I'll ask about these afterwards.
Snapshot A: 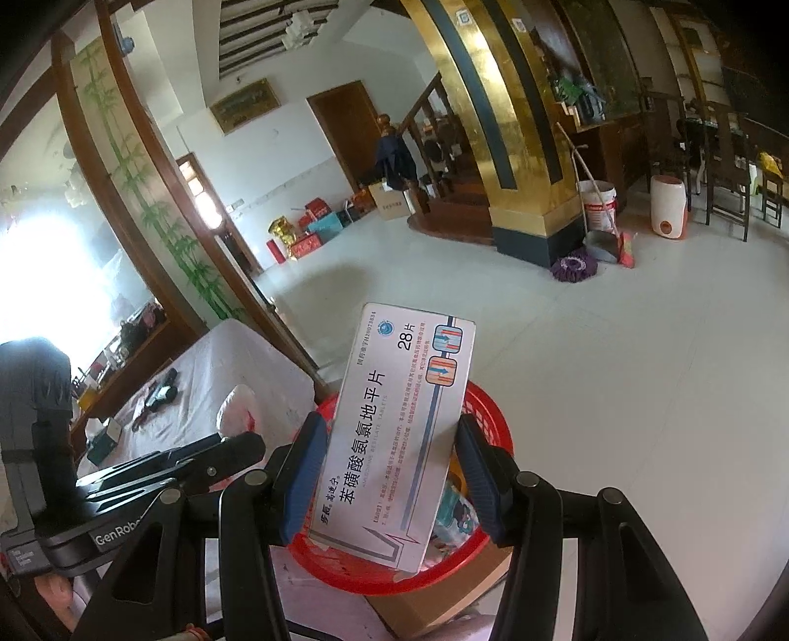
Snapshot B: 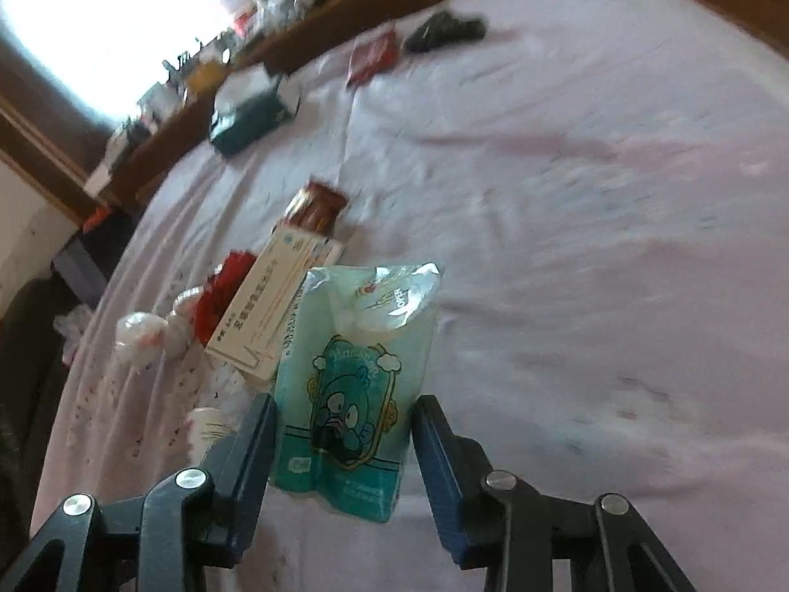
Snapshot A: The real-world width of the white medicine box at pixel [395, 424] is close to 47 mm.
